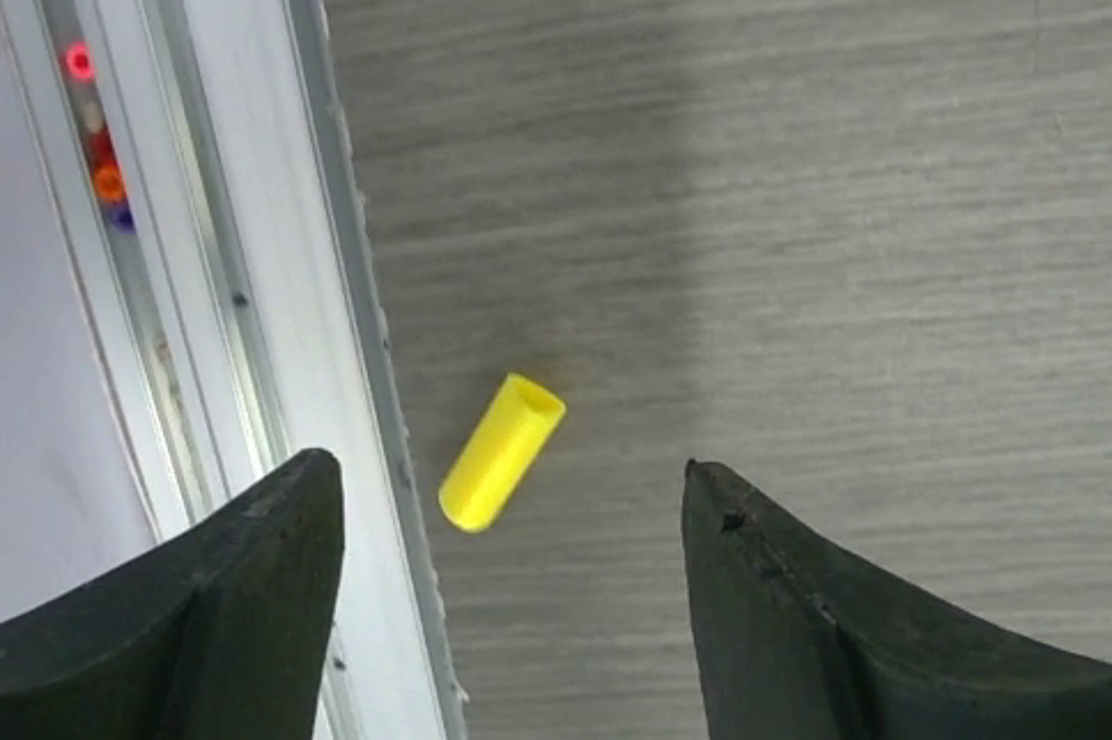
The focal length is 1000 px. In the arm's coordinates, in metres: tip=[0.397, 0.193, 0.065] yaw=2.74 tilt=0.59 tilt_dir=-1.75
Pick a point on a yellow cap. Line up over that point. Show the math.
Yellow cap: at (522, 414)
Going straight down, the gripper lands at: (548, 368)
Gap right in the image: about -0.004 m
Gap up in the image: about -0.007 m
Image right, in the arm's axes = (cos(yaw), sin(yaw)) = (cos(2.74), sin(2.74)) = (-0.920, 0.391)
Image up, in the arm's axes = (-sin(yaw), cos(yaw)) = (-0.391, -0.920)
Move = gap right * image right + gap up * image up = -0.004 * (-0.920, 0.391) + (-0.007) * (-0.391, -0.920) = (0.006, 0.005) m
Target = tip + move = (0.397, 0.193) + (0.006, 0.005) = (0.403, 0.198) m
Length of the move = sqrt(0.006^2 + 0.005^2) = 0.008 m
Lined up already (within 0.02 m)? 0.008 < 0.02, so yes
